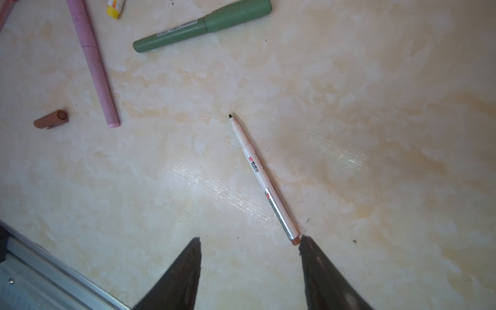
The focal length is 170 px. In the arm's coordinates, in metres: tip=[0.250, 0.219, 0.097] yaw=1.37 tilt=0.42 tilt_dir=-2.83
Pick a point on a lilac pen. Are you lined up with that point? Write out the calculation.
Lilac pen: at (92, 48)
Spot straight below the gripper: (264, 195)
Error right in the picture ≈ -0.181 m
Error up in the picture ≈ 0.137 m
Picture right, in the arm's axes = (cos(yaw), sin(yaw)) = (cos(1.37), sin(1.37)) = (0.199, 0.980)
Picture up, in the arm's axes = (-sin(yaw), cos(yaw)) = (-0.980, 0.199)
Move = error right × picture right + error up × picture up = -0.181 × (0.199, 0.980) + 0.137 × (-0.980, 0.199) = (-0.170, -0.150) m
New position = tip + move = (0.250, 0.219) + (-0.170, -0.150) = (0.080, 0.069) m
Distance to move = √((-0.170)² + (-0.150)²) = 0.227 m
Lined up (within 0.02 m)? 0.227 ≥ 0.02, so no
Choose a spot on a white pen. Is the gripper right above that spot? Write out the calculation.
White pen: at (290, 229)
Spot straight below the gripper: (264, 195)
Error right in the picture ≈ 0.025 m
Error up in the picture ≈ -0.031 m
Picture right, in the arm's axes = (cos(yaw), sin(yaw)) = (cos(1.37), sin(1.37)) = (0.199, 0.980)
Picture up, in the arm's axes = (-sin(yaw), cos(yaw)) = (-0.980, 0.199)
Move = error right × picture right + error up × picture up = 0.025 × (0.199, 0.980) + (-0.031) × (-0.980, 0.199) = (0.035, 0.018) m
New position = tip + move = (0.250, 0.219) + (0.035, 0.018) = (0.285, 0.237) m
Distance to move = √(0.035² + 0.018²) = 0.039 m
Lined up (within 0.02 m)? 0.039 ≥ 0.02, so no
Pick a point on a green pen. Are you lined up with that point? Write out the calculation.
Green pen: at (243, 11)
Spot straight below the gripper: (264, 195)
Error right in the picture ≈ -0.018 m
Error up in the picture ≈ 0.152 m
Picture right, in the arm's axes = (cos(yaw), sin(yaw)) = (cos(1.37), sin(1.37)) = (0.199, 0.980)
Picture up, in the arm's axes = (-sin(yaw), cos(yaw)) = (-0.980, 0.199)
Move = error right × picture right + error up × picture up = -0.018 × (0.199, 0.980) + 0.152 × (-0.980, 0.199) = (-0.153, 0.013) m
New position = tip + move = (0.250, 0.219) + (-0.153, 0.013) = (0.097, 0.232) m
Distance to move = √((-0.153)² + 0.013²) = 0.154 m
Lined up (within 0.02 m)? 0.154 ≥ 0.02, so no
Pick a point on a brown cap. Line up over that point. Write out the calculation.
Brown cap: at (57, 117)
Spot straight below the gripper: (264, 195)
Error right in the picture ≈ -0.241 m
Error up in the picture ≈ 0.071 m
Picture right, in the arm's axes = (cos(yaw), sin(yaw)) = (cos(1.37), sin(1.37)) = (0.199, 0.980)
Picture up, in the arm's axes = (-sin(yaw), cos(yaw)) = (-0.980, 0.199)
Move = error right × picture right + error up × picture up = -0.241 × (0.199, 0.980) + 0.071 × (-0.980, 0.199) = (-0.118, -0.222) m
New position = tip + move = (0.250, 0.219) + (-0.118, -0.222) = (0.132, -0.003) m
Distance to move = √((-0.118)² + (-0.222)²) = 0.251 m
Lined up already (within 0.02 m)? 0.251 ≥ 0.02, so no
